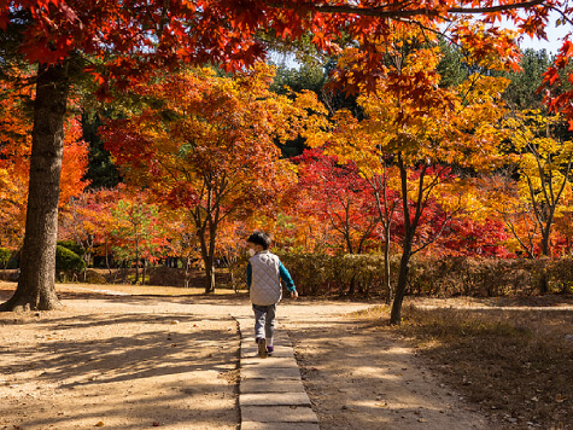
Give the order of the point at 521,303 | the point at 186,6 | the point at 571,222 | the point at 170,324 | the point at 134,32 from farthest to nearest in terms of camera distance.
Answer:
the point at 571,222 → the point at 521,303 → the point at 170,324 → the point at 134,32 → the point at 186,6

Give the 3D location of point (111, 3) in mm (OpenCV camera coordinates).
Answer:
(-1790, -2162, 5169)

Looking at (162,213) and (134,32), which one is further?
(162,213)

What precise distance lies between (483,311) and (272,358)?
250 inches

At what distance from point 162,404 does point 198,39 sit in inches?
137

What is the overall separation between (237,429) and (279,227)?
15.8 m

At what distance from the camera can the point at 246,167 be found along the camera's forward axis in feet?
45.8

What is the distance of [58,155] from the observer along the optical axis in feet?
28.9

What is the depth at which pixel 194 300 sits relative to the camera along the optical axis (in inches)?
493

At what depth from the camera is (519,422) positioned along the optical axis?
414 cm

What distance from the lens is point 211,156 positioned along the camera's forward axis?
13199 mm

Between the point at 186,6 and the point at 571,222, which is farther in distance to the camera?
the point at 571,222

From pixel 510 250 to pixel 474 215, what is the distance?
9.06m

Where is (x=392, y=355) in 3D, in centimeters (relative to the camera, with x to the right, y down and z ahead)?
(126, 167, 594)

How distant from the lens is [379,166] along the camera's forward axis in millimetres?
12642

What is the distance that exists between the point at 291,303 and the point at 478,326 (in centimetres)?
554

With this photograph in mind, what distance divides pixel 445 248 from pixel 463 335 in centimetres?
1101

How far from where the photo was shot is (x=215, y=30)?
497 centimetres

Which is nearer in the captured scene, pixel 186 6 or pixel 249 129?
pixel 186 6

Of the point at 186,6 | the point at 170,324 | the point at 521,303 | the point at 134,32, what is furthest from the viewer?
the point at 521,303

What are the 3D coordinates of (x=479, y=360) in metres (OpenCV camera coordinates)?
(2.17, 1.64, 5.65)

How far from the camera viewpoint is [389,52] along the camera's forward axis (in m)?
8.29

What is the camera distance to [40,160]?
864 cm
